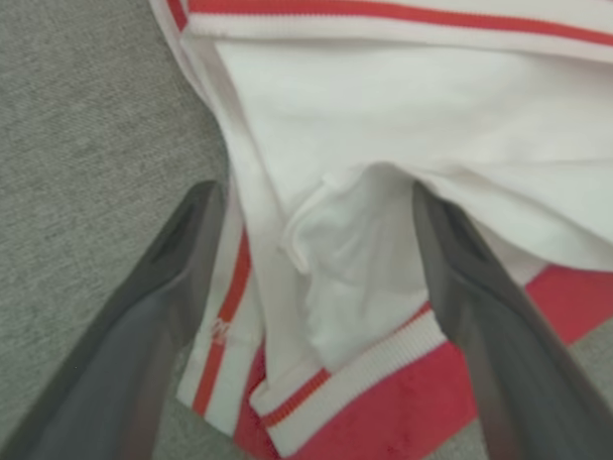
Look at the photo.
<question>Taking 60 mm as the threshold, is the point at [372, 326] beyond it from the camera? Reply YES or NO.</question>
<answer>YES</answer>
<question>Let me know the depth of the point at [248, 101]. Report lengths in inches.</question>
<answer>It's about 4.4 in away.</answer>
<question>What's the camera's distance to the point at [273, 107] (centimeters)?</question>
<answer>Roughly 11.3 cm.</answer>
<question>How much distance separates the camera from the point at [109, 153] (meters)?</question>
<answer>Looks like 0.129 m.</answer>
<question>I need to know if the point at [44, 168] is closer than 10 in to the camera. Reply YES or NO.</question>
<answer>YES</answer>
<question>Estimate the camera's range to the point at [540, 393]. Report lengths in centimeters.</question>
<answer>It's roughly 6.7 cm from the lens.</answer>
